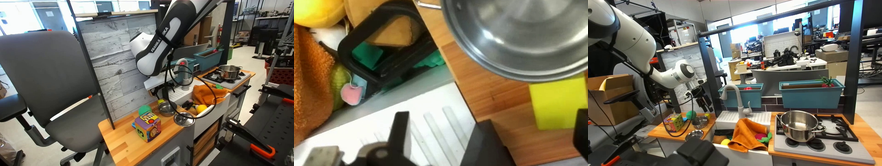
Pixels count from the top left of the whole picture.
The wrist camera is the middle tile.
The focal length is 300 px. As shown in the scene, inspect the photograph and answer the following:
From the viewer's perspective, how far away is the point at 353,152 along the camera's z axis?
0.304 metres

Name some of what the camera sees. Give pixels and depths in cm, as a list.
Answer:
- yellow block (557, 104): 21.4 cm
- small metal pot (537, 24): 19.6 cm

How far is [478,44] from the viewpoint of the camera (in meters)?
0.202

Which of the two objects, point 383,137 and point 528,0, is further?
point 383,137

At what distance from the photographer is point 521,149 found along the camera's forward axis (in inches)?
9.75

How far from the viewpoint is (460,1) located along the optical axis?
193 millimetres

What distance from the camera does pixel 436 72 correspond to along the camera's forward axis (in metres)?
0.301

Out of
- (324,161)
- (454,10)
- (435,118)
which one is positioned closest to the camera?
(324,161)

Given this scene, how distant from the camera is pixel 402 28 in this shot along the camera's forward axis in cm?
28.5

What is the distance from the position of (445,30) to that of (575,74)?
3.69 inches

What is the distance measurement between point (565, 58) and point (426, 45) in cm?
13.9

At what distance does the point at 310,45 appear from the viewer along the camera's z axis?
0.315 m

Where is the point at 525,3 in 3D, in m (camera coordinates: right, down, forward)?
(0.054, -0.051, 0.195)

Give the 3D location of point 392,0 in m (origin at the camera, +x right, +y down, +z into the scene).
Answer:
(-0.041, -0.070, 0.262)

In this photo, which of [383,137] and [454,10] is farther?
[383,137]

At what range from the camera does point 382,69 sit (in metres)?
0.327

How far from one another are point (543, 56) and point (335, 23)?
0.720 feet

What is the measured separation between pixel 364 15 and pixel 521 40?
151 mm
